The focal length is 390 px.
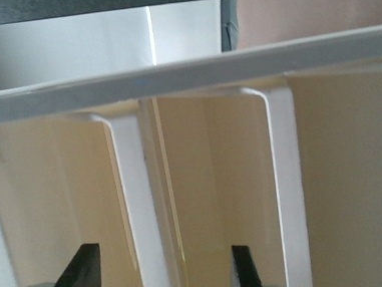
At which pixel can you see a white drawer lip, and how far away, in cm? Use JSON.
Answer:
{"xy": [149, 218], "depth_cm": 17.3}

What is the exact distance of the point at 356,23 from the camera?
270mm

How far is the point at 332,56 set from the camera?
0.159m

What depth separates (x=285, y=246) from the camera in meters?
0.183

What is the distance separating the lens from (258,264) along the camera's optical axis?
0.949 ft

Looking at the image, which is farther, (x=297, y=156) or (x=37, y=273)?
(x=37, y=273)

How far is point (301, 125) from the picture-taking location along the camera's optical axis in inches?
6.86

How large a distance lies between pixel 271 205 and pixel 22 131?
13.1 cm

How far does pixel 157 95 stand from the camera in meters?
0.159

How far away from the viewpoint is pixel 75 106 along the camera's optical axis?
0.156m

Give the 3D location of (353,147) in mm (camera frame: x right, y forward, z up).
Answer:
(103, 246, -3)

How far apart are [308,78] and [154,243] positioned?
0.109 meters

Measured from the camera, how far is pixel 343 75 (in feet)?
0.738

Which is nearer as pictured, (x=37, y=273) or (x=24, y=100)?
(x=24, y=100)

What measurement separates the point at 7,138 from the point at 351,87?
0.188 meters

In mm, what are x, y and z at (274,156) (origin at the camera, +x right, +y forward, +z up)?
(36, 171, -5)

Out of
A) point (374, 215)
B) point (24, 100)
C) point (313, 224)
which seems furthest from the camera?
point (374, 215)
